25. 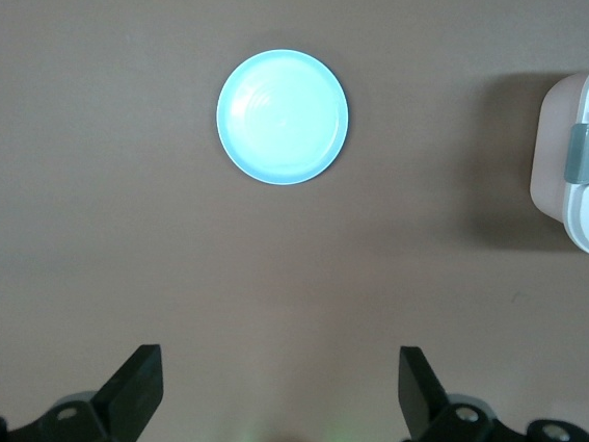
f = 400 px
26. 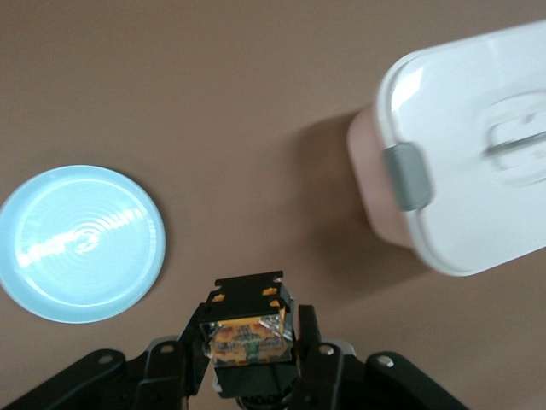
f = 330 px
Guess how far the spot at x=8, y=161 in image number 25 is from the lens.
That's 62.3 cm.
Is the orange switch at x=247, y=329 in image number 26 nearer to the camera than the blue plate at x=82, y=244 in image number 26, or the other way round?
The orange switch is closer.
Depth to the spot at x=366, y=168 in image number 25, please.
Somewhere near 59.2 cm.
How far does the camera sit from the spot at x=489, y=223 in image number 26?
Around 34.2 cm.
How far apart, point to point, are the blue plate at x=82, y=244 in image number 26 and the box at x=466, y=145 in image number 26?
It comes to 44.8 cm.
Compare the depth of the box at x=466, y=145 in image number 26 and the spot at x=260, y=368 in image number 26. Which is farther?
I think the box at x=466, y=145 in image number 26.
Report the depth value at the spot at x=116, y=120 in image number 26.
The spot at x=116, y=120 in image number 26 sits about 41.3 cm away.
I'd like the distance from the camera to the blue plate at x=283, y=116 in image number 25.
Somewhere near 57.6 cm.
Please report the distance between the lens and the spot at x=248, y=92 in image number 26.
The depth is 44.8 cm.
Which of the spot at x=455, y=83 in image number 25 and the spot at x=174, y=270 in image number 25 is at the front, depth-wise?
It's the spot at x=455, y=83 in image number 25.
